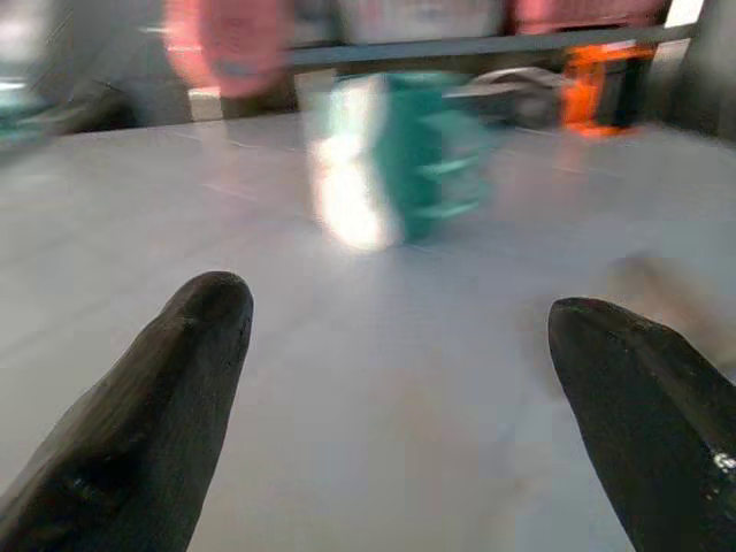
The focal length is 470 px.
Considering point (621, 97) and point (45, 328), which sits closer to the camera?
point (45, 328)

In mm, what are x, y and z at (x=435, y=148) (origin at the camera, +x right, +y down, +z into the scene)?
(33, -68, 253)

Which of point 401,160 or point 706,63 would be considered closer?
point 401,160

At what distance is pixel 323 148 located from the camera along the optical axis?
27.3 cm

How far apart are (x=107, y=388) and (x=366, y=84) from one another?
0.677 ft

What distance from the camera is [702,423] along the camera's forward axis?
0.200 ft

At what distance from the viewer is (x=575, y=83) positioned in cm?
54.1

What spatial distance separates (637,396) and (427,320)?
0.161 metres

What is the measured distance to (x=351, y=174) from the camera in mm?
263

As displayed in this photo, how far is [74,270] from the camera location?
11.75 inches

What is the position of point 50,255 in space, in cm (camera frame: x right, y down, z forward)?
(-22.3, -1.3, 32.0)

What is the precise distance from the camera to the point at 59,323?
0.246m

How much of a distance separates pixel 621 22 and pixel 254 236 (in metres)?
0.755

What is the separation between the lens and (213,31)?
1.894 feet

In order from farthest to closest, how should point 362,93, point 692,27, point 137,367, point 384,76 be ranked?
point 692,27, point 384,76, point 362,93, point 137,367

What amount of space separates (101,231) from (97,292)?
0.326ft

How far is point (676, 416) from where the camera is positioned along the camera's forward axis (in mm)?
64

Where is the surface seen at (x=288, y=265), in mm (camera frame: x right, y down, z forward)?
(-53, -6, 289)

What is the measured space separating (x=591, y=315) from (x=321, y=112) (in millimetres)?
211

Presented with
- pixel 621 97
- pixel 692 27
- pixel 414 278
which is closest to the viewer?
pixel 414 278

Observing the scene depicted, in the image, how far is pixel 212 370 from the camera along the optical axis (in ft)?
0.255

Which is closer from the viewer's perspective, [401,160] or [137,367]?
[137,367]
